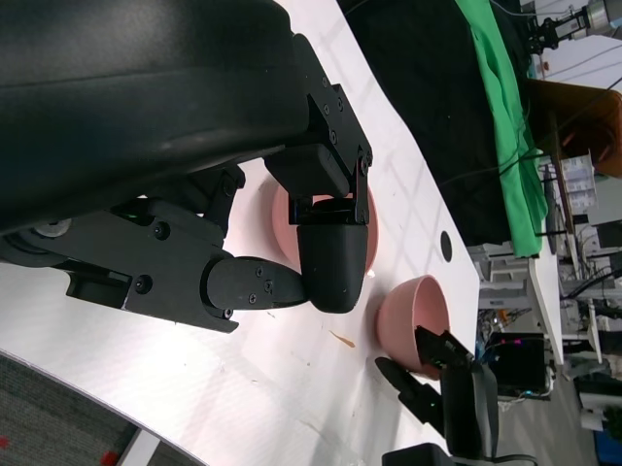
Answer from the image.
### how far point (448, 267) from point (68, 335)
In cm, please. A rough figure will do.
I get 61 cm.

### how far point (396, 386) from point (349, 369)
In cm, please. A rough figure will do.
I get 6 cm.

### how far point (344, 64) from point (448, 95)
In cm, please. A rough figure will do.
I get 40 cm.

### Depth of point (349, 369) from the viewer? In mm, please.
399 mm, roughly.

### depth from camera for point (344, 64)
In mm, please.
Maybe 488 mm.

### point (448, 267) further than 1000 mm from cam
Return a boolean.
false

